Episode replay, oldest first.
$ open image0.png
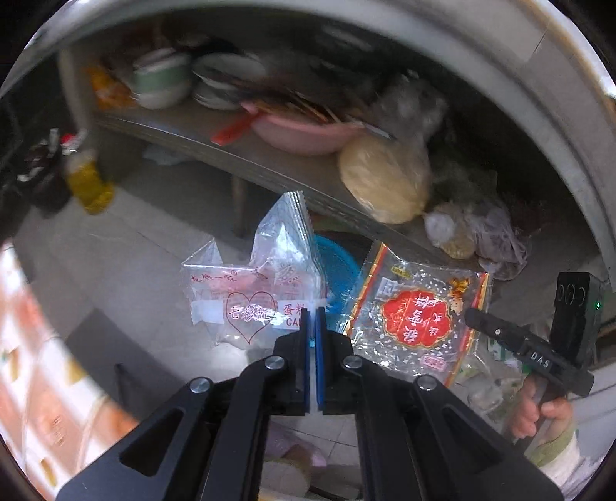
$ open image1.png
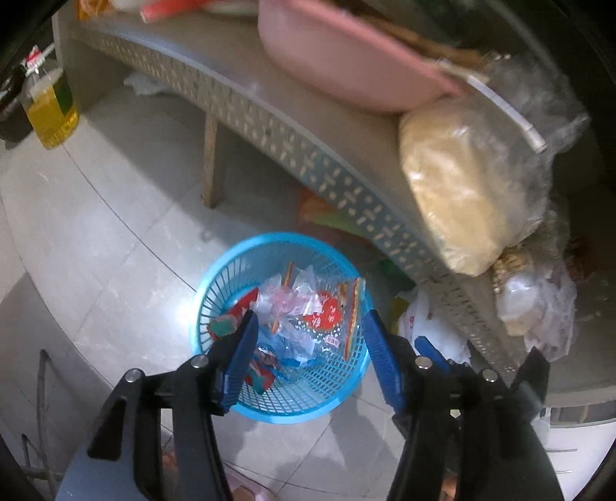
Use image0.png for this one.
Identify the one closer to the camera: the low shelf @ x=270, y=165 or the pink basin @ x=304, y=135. The pink basin
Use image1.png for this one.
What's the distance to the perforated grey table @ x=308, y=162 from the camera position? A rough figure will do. 182 mm
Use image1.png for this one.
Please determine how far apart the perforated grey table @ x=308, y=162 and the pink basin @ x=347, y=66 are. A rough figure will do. 86 mm
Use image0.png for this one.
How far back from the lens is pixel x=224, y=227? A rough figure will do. 726 mm
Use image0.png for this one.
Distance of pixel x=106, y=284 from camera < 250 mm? No
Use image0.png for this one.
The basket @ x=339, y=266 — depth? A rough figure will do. 557 mm
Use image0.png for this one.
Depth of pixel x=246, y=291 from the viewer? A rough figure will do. 164 mm
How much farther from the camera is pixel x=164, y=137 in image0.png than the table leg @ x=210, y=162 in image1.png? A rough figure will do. 97 mm
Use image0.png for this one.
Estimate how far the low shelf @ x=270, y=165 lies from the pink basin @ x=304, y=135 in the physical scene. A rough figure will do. 91 mm
